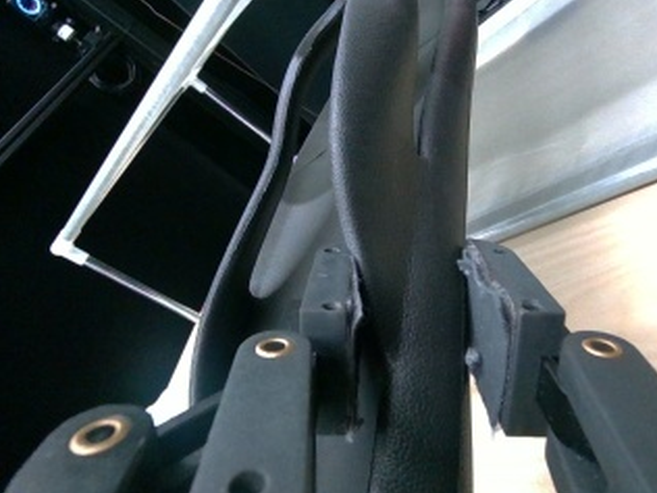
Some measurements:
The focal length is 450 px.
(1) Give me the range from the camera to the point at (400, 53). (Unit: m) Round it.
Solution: 0.11 metres
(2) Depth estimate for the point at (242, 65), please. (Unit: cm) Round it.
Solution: 166 centimetres
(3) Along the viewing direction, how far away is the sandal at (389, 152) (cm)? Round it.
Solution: 10 centimetres
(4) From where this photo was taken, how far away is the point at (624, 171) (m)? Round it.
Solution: 0.20 metres
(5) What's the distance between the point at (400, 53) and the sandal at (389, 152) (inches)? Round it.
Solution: 1 inch
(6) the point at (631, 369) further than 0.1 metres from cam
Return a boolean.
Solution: false
